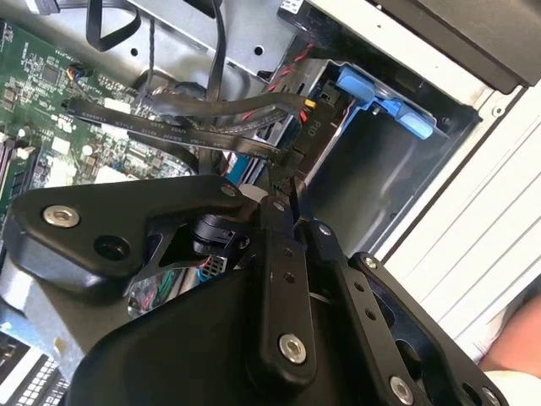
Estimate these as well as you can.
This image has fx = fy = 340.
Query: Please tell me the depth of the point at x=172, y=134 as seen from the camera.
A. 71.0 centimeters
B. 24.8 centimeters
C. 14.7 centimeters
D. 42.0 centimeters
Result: C
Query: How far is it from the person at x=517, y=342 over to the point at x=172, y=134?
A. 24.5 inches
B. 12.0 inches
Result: A
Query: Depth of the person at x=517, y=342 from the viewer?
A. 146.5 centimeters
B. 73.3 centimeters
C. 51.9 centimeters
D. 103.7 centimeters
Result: C
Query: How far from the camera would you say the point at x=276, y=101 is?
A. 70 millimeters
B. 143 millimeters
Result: B
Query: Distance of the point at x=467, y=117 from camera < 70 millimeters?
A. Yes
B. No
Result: B
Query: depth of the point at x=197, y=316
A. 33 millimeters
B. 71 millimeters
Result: B
